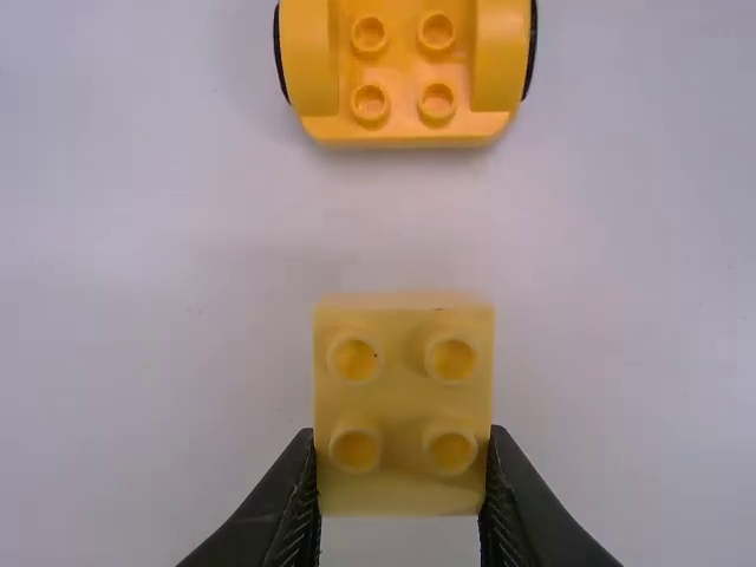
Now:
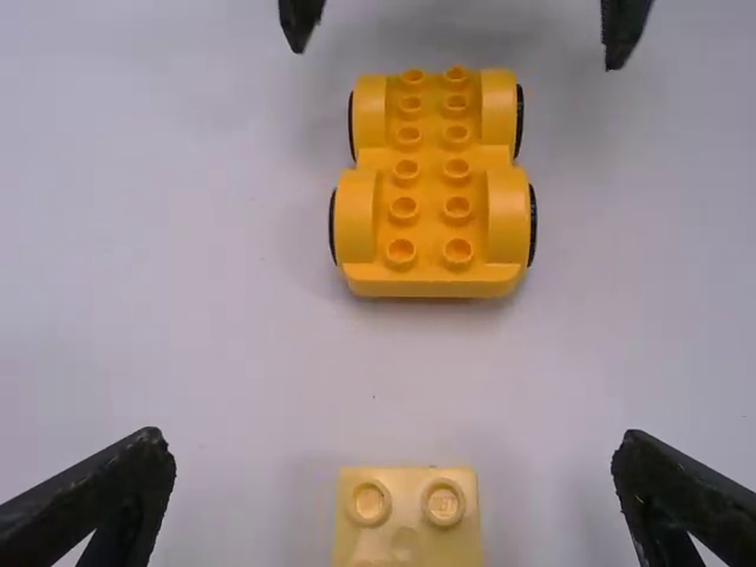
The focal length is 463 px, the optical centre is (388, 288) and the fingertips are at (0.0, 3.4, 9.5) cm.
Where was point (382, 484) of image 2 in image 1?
[374, 327]
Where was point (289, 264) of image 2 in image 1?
[238, 97]
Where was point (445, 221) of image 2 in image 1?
[422, 52]
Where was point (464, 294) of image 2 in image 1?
[446, 145]
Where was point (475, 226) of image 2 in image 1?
[459, 58]
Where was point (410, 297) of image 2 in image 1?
[382, 148]
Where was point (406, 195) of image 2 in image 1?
[371, 14]
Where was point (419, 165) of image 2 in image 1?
out of view
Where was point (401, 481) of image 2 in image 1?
[398, 323]
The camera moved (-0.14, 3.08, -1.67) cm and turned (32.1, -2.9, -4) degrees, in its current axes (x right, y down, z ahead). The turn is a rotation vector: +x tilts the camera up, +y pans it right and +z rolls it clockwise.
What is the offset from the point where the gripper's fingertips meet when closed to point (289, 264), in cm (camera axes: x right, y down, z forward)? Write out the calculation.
In image 1: (238, 97)
Lens distortion: small
Corrected for the turn = (238, 97) rotated by (-32.1, 2.9, 4) degrees = (277, 359)
Parallax in y = 359 − 264 = 95 px
Pixels from centre = 359 − 288 = 71 px
Depth = (focal length × move down − pixels from centre × move ahead) / parallax = (463 × 3.08 − 71 × (-1.67)) / 95 = (1426.04 − (-118.57)) / 95 = 1544.61 / 95 = 16.3 cm
Right of the camera = (x − centre x) × depth / focal length = (289 − 388) × 16.3 / 463 = -3.5 cm
Down from the camera = (y − centre y) × depth / focal length = (264 − 288) × 16.3 / 463 = -0.8 cm
Offset = (right, down, depth) − fingertips = (-3.5, -0.8, 16.3) − (0.0, 3.4, 9.5) = (-3.5, -4.2, 6.8) cm
Between the fingers? no
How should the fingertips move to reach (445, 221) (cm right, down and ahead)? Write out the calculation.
In image 1: (422, 52)
Lens distortion: small
Corrected for the turn = (422, 52) rotated by (-32.1, 2.9, 4) degrees = (448, 332)
Parallax in y = 332 − 221 = 111 px
Pixels from centre = 332 − 288 = 44 px
Depth = (focal length × move down − pixels from centre × move ahead) / parallax = (463 × 3.08 − 44 × (-1.67)) / 111 = (1426.04 − (-73.48)) / 111 = 1499.52 / 111 = 13.5 cm
Right of the camera = (x − centre x) × depth / focal length = (445 − 388) × 13.5 / 463 = 1.7 cm
Down from the camera = (y − centre y) × depth / focal length = (221 − 288) × 13.5 / 463 = -2.0 cm
Offset = (right, down, depth) − fingertips = (1.7, -2.0, 13.5) − (0.0, 3.4, 9.5) = (1.7, -5.4, 4.0) cm
Between the fingers? no
